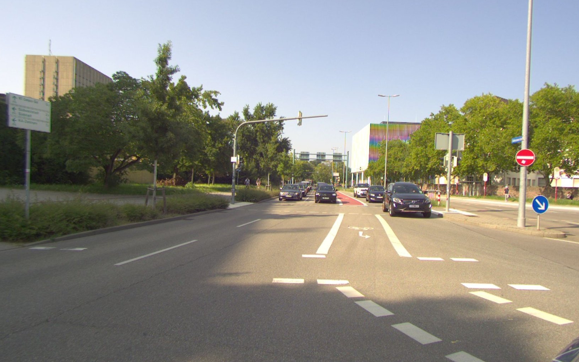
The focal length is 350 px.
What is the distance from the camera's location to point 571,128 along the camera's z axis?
161 ft

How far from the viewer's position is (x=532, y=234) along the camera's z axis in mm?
11284

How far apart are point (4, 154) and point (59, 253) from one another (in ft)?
76.9

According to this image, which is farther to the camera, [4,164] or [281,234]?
[4,164]

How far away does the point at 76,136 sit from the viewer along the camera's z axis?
64.2 ft

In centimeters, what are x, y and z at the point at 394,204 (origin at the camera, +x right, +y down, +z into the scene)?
(505, 109, 1714)

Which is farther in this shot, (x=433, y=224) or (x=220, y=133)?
(x=220, y=133)

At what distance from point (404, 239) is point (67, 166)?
1883 centimetres

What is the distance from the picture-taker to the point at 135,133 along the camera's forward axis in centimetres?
1308

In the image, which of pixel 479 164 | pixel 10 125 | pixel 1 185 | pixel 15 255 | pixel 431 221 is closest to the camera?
pixel 15 255

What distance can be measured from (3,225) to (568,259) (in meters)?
12.3

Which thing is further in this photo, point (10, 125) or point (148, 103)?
point (148, 103)

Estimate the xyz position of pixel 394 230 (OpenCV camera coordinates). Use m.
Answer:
(3.46, 1.58, 11.79)

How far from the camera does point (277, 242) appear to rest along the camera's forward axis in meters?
9.02

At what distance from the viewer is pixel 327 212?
18.8m

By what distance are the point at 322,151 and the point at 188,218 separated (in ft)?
190

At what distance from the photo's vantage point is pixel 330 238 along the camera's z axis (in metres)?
9.72

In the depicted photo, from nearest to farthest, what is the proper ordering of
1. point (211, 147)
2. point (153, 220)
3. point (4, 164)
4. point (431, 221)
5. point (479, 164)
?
point (153, 220)
point (431, 221)
point (4, 164)
point (211, 147)
point (479, 164)

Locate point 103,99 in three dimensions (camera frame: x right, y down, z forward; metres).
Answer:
(-11.67, -4.92, 21.90)

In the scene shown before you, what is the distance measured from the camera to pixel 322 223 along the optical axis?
43.9 feet

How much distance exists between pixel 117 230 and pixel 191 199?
622cm

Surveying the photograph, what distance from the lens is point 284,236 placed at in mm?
9829

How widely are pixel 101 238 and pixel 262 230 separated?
4.58 m
